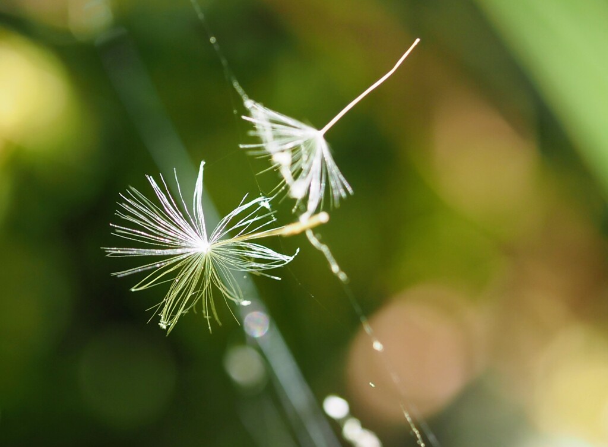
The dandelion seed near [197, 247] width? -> 0.012 m.
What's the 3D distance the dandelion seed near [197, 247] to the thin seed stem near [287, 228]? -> 0.014 m.
